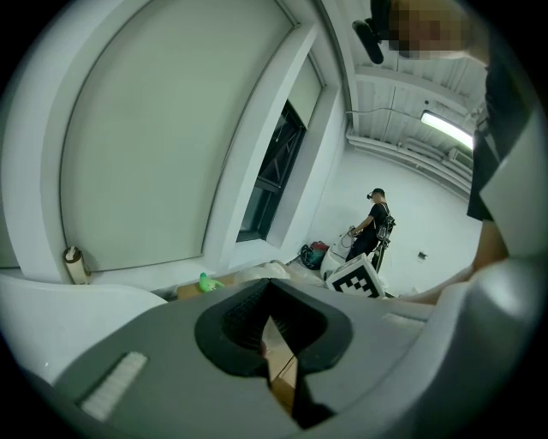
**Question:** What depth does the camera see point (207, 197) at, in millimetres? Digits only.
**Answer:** 730

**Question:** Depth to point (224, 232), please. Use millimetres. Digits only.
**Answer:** 725

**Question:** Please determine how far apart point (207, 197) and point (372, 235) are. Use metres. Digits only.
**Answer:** 2.169

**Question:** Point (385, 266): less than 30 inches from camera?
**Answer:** No

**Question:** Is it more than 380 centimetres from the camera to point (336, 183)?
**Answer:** No

